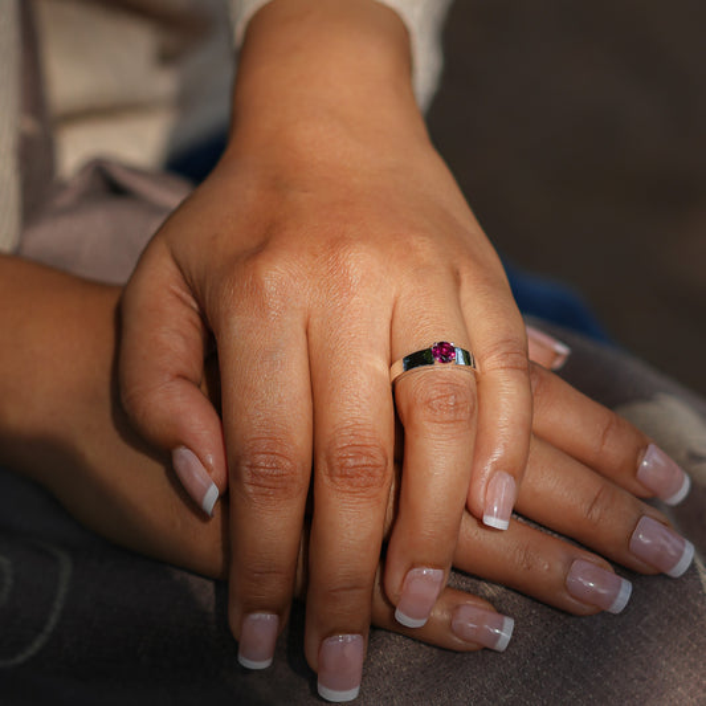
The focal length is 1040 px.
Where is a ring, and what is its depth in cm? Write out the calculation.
Pixel: (433, 359)
Edges: (390, 368), (472, 354)
Size in the image = √((472 - 390)² + (368 - 354)²) = 83 px
Physical size ≈ 1.9 cm
Depth = focal length × physical size / size in the image = 1040 × 1.9 / 83 = 23.8 cm
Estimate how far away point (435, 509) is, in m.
0.232
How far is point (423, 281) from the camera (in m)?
0.244
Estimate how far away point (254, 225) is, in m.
0.253
